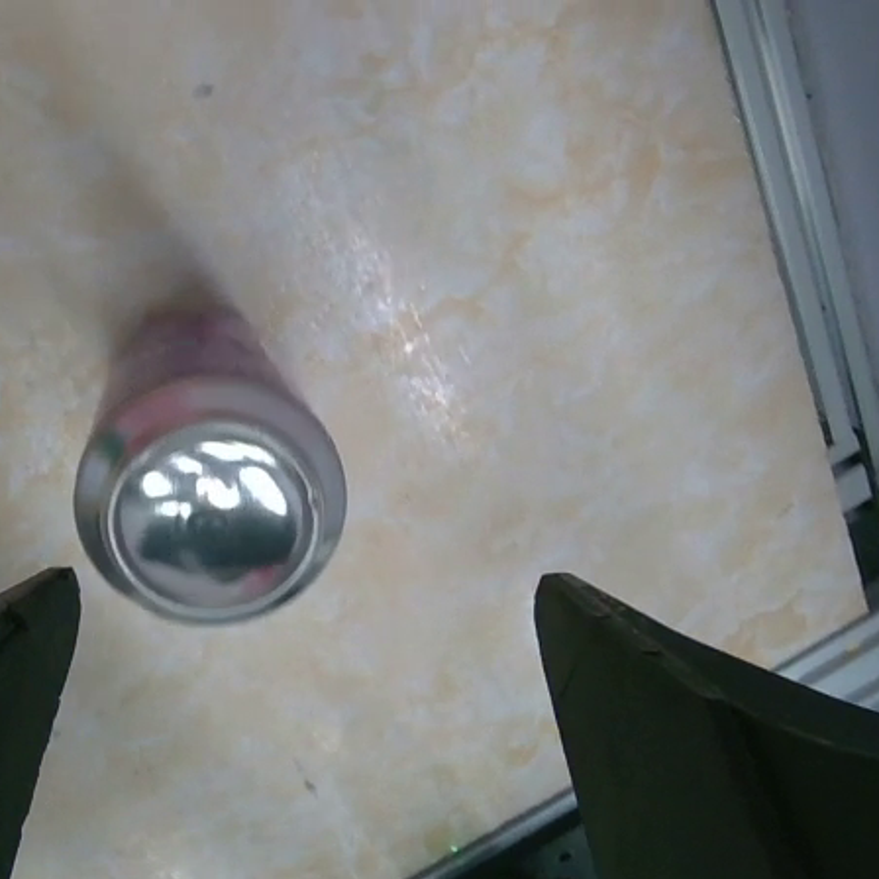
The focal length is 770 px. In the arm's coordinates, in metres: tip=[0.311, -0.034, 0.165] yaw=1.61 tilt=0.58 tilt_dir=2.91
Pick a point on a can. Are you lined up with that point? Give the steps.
Can: pixel (212, 475)
Going straight down, the gripper lands at: (287, 524)
Offset right in the picture ≈ -0.016 m
Offset up in the picture ≈ 0.014 m
Picture right, in the arm's axes = (cos(yaw), sin(yaw)) = (cos(1.61), sin(1.61)) = (-0.039, 0.999)
Picture up, in the arm's axes = (-sin(yaw), cos(yaw)) = (-0.999, -0.039)
Move = offset right × picture right + offset up × picture up = -0.016 × (-0.039, 0.999) + 0.014 × (-0.999, -0.039) = (-0.013, -0.017) m
Goal = tip + move = (0.311, -0.034) + (-0.013, -0.017) = (0.298, -0.051) m
Length of the move = √((-0.013)² + (-0.017)²) = 0.021 m
Lined up (within 0.02 m)? 0.021 ≥ 0.02, so no
